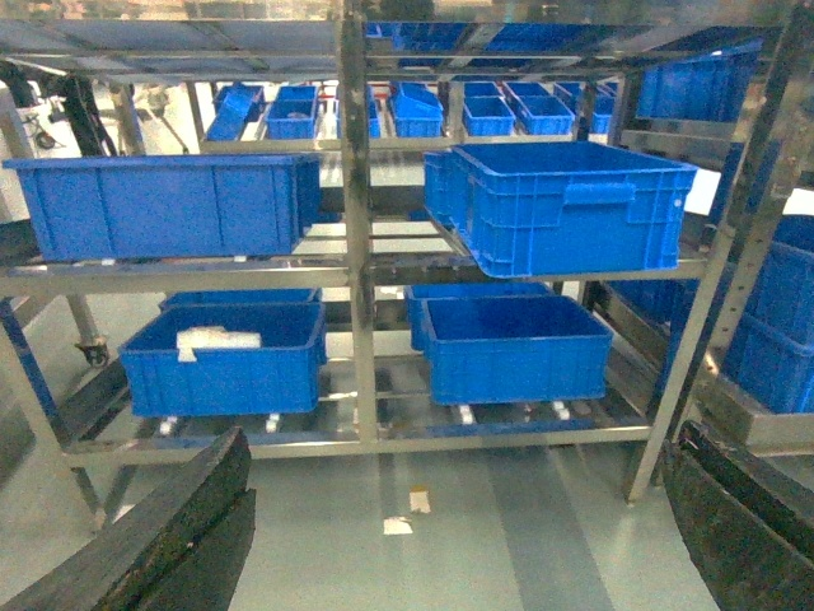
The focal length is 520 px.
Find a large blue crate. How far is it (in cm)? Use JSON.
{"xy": [510, 349], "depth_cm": 116.0}
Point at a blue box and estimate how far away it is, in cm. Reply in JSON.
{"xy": [185, 204], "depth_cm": 88.3}
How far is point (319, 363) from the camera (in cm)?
126.1
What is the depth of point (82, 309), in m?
1.630
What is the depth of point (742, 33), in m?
0.834
